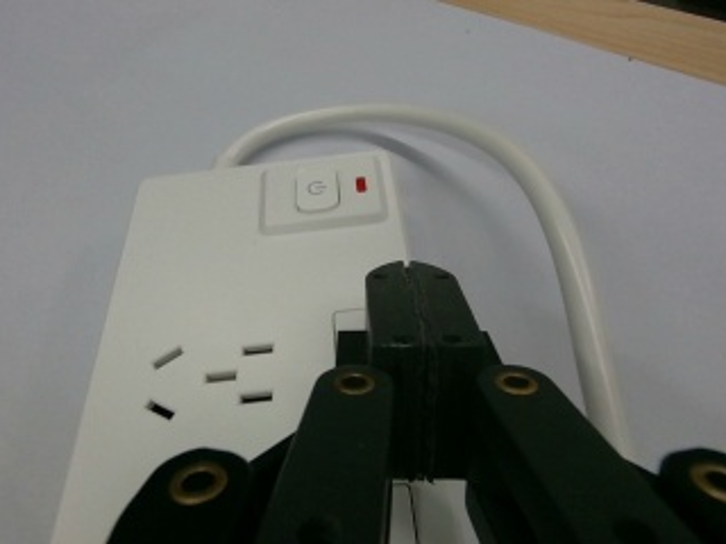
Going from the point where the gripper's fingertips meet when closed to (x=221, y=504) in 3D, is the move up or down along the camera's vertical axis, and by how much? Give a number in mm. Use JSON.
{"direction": "down", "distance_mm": 17}

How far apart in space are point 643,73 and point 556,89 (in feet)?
0.130

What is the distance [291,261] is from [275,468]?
7.7 cm

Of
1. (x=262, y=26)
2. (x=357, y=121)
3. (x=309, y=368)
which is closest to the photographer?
(x=309, y=368)

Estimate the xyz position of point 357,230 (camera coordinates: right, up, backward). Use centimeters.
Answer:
(-0.2, 1.2, -14.3)

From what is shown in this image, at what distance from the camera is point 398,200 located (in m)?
0.150

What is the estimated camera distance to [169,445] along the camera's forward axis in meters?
0.111

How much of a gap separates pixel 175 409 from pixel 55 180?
0.462 ft

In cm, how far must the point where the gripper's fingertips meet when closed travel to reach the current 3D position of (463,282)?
5.3

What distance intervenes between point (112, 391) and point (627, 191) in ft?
0.578

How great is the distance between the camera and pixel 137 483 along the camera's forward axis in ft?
0.350

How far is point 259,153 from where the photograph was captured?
202mm

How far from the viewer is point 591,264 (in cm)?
15.9

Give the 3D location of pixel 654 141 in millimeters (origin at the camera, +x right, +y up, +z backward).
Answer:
(113, 50, -189)

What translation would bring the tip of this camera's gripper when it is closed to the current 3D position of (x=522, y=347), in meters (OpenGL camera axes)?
(0.038, -0.014, -0.032)

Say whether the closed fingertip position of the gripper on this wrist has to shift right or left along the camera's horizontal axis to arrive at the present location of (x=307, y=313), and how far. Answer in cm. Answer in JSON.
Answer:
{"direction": "left", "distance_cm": 2.3}

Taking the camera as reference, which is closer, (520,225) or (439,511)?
(439,511)

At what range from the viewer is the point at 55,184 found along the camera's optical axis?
202mm

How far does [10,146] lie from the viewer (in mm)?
220

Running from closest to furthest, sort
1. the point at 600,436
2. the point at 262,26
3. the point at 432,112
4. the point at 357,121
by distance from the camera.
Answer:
the point at 600,436, the point at 432,112, the point at 357,121, the point at 262,26

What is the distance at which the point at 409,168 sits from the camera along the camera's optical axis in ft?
0.627

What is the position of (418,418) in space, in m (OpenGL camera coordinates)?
(0.009, -0.023, -0.079)

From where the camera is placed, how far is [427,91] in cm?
21.9

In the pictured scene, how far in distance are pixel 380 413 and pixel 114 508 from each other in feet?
0.244

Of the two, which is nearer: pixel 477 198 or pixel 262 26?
pixel 477 198

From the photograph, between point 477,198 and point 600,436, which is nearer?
point 600,436

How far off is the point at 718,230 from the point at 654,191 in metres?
0.024
